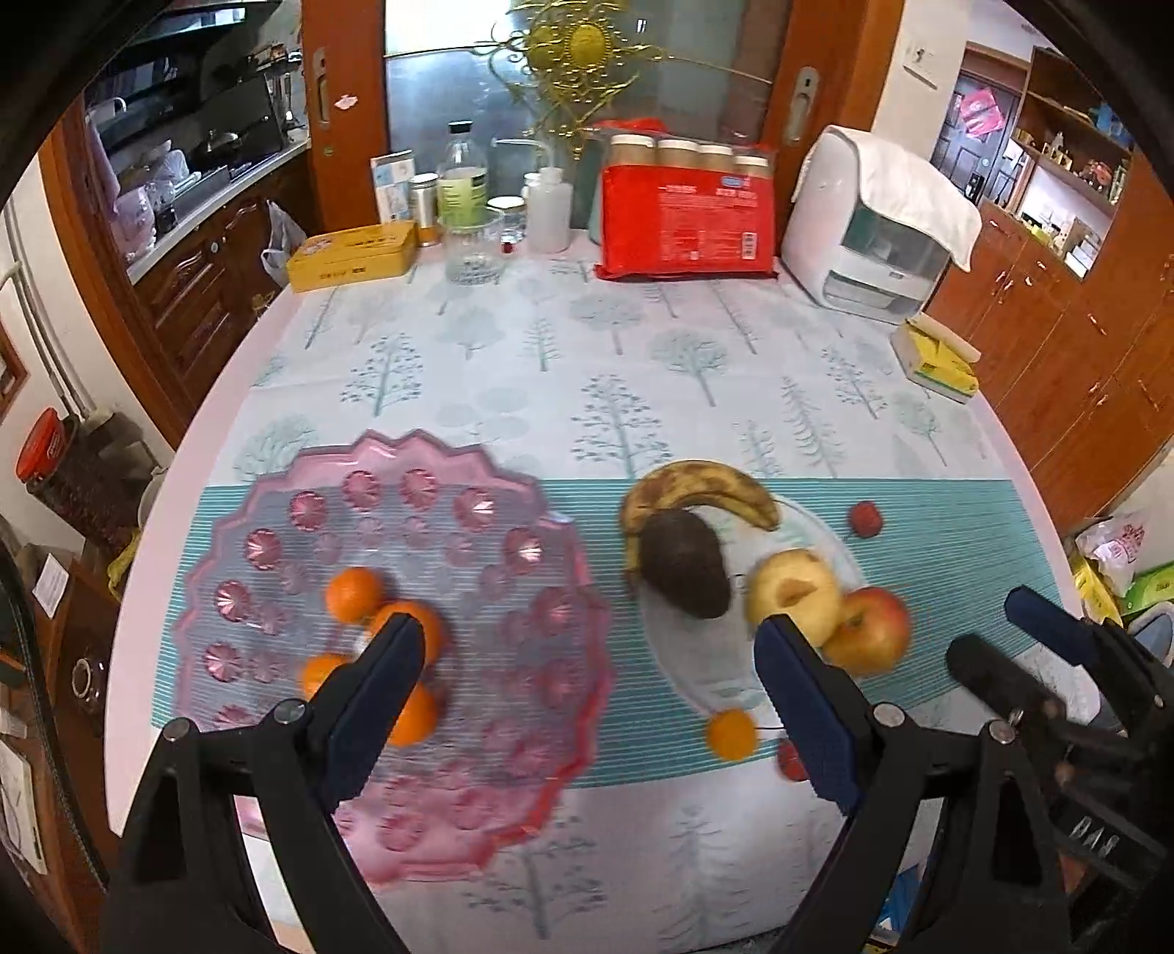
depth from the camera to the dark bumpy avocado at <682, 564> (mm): 280
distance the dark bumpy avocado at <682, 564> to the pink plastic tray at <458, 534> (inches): 5.8
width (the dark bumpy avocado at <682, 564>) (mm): 54
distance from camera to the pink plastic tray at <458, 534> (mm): 294
